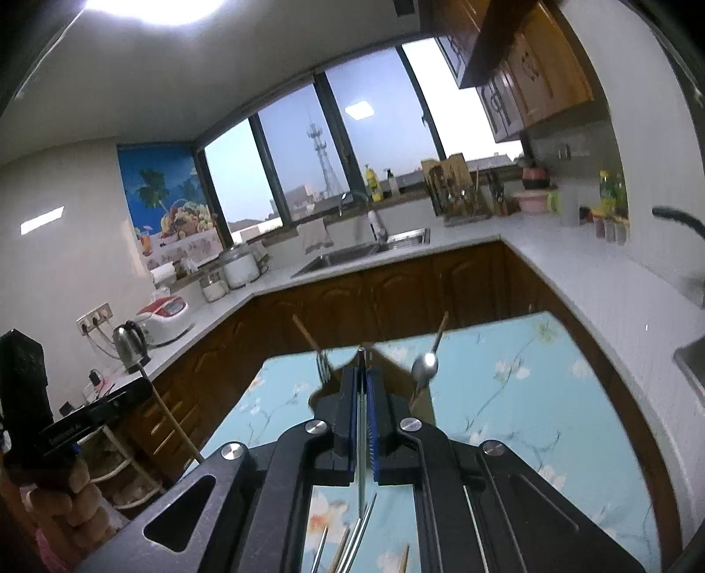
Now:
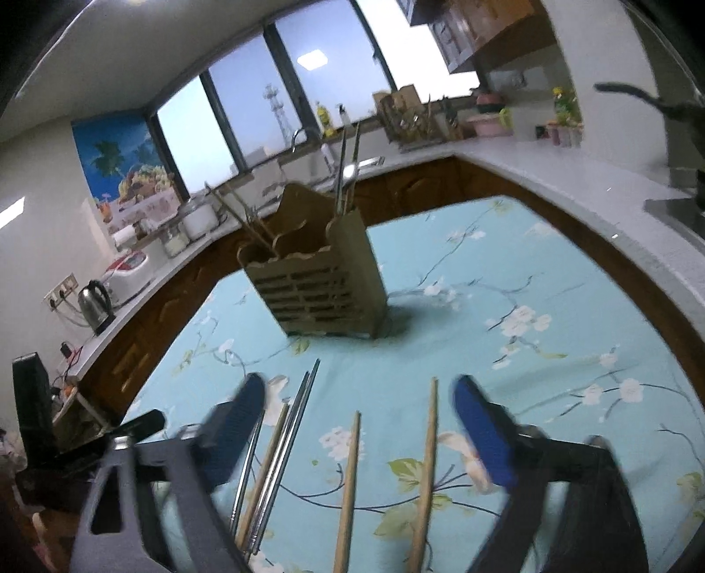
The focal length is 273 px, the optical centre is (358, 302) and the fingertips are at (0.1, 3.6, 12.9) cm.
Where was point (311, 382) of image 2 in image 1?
[368, 514]
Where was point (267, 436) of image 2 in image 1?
[331, 551]
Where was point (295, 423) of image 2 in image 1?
[355, 546]
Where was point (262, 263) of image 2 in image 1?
[327, 398]
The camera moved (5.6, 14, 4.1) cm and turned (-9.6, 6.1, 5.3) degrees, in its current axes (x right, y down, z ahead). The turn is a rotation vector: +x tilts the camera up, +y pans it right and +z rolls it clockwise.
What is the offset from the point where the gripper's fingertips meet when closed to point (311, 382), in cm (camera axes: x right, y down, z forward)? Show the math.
In image 1: (368, 514)
Lens distortion: too large to triangulate
Estimated depth ≈ 28.3 cm
Right of the camera ≈ -5.1 cm
Down from the camera ≈ 8.6 cm
Offset = (right, down, depth) - fingertips = (-5.1, 8.6, 28.3) - (0.1, 3.6, 12.9) = (-5.2, 5.0, 15.4) cm
Between the fingers? no
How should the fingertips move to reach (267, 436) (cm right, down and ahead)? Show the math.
In image 1: (331, 551)
Lens distortion: too large to triangulate
Estimated depth ≈ 23.8 cm
Right of the camera ≈ -9.1 cm
Down from the camera ≈ 13.3 cm
Offset = (right, down, depth) - fingertips = (-9.1, 13.3, 23.8) - (0.1, 3.6, 12.9) = (-9.2, 9.7, 10.9) cm
Between the fingers? no
